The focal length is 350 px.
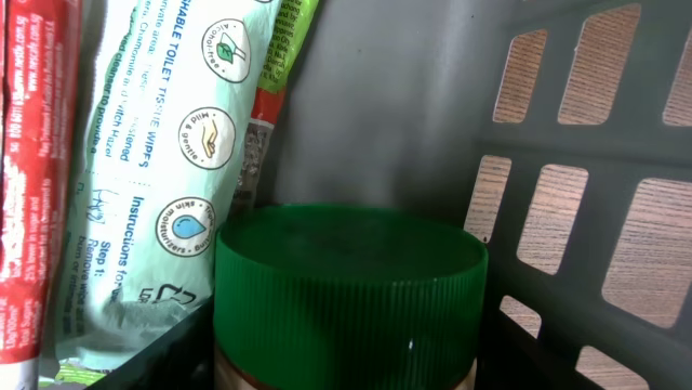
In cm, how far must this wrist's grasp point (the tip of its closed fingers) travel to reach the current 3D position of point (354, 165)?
5.0

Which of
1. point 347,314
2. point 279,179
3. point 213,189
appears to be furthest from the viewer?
point 279,179

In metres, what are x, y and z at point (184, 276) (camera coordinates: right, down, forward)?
(-0.040, 0.020, 0.087)

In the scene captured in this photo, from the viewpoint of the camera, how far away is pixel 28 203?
0.247 feet

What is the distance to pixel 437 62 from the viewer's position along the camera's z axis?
0.11 meters

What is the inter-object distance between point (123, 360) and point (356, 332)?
0.06 metres

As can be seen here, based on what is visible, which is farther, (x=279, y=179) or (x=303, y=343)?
(x=279, y=179)

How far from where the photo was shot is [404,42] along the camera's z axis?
0.366ft

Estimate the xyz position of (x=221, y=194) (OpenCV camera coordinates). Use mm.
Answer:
(-32, 0, 89)

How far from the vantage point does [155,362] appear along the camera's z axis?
2.65 inches

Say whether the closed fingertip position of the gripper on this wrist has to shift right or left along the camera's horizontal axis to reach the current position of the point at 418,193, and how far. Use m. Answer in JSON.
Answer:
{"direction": "right", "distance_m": 0.026}

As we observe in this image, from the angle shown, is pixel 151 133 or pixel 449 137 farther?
pixel 449 137

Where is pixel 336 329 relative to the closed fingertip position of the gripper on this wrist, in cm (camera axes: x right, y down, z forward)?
(-0.1, -0.9, -2.9)

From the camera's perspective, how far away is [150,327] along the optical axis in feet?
0.28

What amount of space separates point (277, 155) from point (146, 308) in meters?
0.06

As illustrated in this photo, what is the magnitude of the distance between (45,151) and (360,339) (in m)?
0.08

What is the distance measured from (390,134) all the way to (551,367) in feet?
0.26

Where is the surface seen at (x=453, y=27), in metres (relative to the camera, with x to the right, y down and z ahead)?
(0.034, -0.054, 0.111)

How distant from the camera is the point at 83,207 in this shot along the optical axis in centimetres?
8.1

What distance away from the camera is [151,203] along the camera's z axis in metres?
0.08

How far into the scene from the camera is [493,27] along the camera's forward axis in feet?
0.36

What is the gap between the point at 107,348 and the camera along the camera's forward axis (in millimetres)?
85

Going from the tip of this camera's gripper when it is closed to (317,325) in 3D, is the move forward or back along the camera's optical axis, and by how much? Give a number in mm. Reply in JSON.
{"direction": "back", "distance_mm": 29}

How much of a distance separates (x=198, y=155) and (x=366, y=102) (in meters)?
0.06

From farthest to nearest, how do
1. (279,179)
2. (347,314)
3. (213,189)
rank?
(279,179) → (213,189) → (347,314)

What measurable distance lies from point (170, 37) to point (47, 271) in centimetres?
6.0
